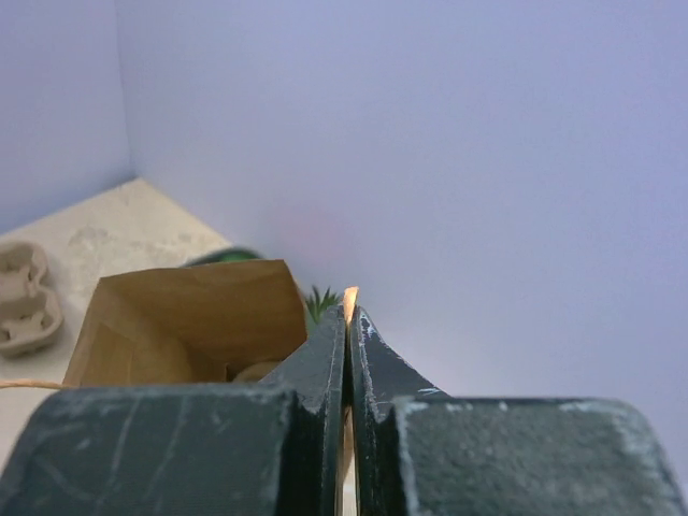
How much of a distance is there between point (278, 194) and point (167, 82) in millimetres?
307

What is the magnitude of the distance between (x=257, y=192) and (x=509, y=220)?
468 millimetres

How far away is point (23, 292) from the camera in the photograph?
2.174ft

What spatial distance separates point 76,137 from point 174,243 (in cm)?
28.6

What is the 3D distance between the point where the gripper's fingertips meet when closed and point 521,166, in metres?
0.46

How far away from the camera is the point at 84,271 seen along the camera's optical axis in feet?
2.57

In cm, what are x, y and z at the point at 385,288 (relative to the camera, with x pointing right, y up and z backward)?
(5.8, -4.3, -75.2)

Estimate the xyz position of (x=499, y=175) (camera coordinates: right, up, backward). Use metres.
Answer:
(0.191, 0.115, -0.548)

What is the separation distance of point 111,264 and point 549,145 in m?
0.78

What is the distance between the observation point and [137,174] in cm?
100.8

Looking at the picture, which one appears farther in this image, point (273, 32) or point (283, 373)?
point (273, 32)

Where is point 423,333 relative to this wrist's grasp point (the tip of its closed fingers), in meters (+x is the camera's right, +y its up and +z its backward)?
(0.127, -0.106, -0.606)

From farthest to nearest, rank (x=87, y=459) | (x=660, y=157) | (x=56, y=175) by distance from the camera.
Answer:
(x=56, y=175)
(x=660, y=157)
(x=87, y=459)

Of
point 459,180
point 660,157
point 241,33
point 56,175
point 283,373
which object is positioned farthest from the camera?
point 56,175

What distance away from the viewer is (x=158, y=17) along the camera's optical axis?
28.72 inches

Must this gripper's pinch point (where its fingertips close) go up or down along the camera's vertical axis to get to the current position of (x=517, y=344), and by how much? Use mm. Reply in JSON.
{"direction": "down", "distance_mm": 107}

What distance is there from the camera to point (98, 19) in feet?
2.48

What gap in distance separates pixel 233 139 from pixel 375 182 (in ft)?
0.98

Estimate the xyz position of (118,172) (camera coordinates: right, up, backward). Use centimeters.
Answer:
(-54.7, 21.5, -98.2)

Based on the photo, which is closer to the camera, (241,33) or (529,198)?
(529,198)

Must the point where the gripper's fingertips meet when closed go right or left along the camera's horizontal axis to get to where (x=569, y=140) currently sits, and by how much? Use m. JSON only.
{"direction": "right", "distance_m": 0.251}

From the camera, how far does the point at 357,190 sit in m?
0.68

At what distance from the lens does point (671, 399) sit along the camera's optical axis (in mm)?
563

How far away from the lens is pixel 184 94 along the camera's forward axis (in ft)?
2.59

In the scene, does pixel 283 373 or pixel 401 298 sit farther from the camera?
pixel 401 298

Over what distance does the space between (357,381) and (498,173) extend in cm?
51.9

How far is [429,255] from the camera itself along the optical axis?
66.6 centimetres
